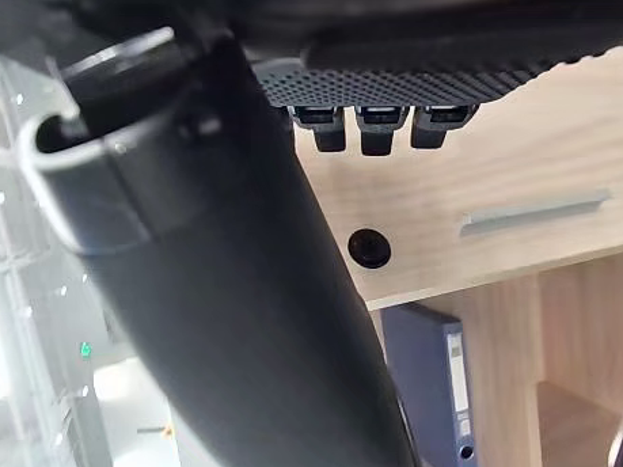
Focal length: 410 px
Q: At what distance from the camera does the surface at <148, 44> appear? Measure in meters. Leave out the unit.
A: 0.046
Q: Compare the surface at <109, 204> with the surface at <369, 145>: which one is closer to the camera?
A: surface at <109, 204>
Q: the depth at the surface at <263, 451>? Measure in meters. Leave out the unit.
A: 0.062
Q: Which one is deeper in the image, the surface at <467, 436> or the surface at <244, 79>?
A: surface at <467, 436>
